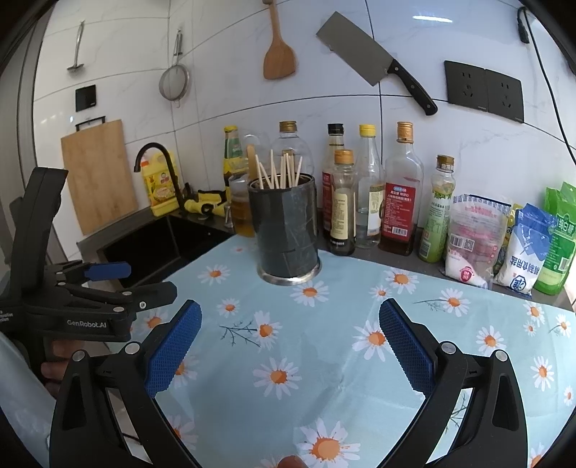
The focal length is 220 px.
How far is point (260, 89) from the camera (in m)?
0.48
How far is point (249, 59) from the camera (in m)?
0.44
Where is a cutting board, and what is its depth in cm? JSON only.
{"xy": [100, 185], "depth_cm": 55.2}
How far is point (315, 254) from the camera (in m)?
0.38
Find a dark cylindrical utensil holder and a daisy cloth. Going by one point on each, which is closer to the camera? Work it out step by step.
Dark cylindrical utensil holder: at (283, 213), depth ≈ 31.4 cm
Daisy cloth: at (284, 371), depth ≈ 22.7 cm
Comparison: 22.7 < 31.4
Answer: daisy cloth
